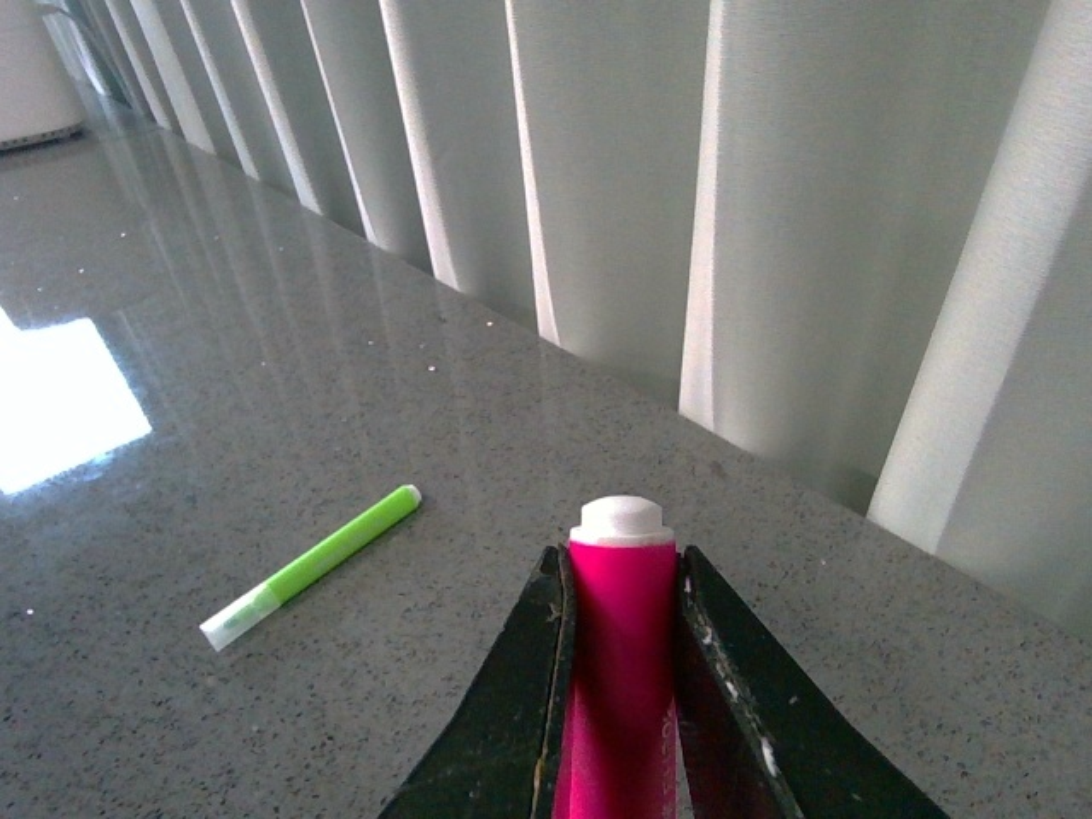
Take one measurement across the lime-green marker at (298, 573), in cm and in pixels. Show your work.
Actual size ≈ 13.2 cm
Opposite edges: (209, 638), (417, 489)
Size in pixels = sqrt((417 - 209)^2 + (638 - 489)^2) = 256 px
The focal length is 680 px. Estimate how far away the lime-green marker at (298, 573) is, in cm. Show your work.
Depth = focal length * actual size / size in pixels = 680 * 13.2 / 256 = 35.1 cm
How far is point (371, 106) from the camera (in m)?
0.609
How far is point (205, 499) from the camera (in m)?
0.431
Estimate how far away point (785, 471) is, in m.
0.446
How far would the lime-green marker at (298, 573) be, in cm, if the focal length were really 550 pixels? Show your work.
Depth = focal length * actual size / size in pixels = 550 * 13.2 / 256 = 28.4 cm
